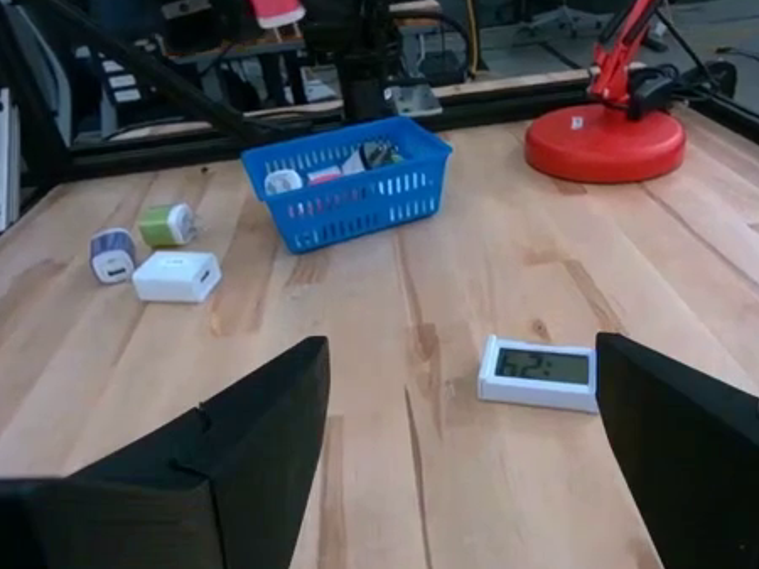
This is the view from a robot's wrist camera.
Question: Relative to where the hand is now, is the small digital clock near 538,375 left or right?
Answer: right

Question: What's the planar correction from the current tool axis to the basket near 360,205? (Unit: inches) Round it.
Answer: left by 2 inches, then down by 2 inches

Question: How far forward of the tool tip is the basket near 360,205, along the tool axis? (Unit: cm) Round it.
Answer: 31 centimeters

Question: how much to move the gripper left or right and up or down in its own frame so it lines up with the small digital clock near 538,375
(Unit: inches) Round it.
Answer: right by 2 inches, then down by 4 inches

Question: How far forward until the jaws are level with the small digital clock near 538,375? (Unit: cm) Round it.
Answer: 15 centimeters

